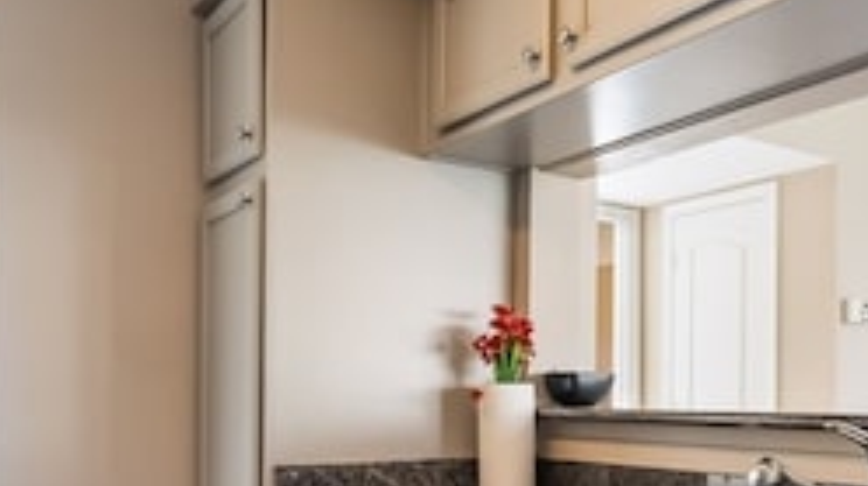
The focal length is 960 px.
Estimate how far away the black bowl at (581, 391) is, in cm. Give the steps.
Endpoints: (539, 386), (613, 386)
Actual size: about 18.3 cm
Size in pixels = 613 - 539 = 74 px
Distance = focal length * actual size / size in pixels = 960 * 18.3 / 74 = 237.4 cm
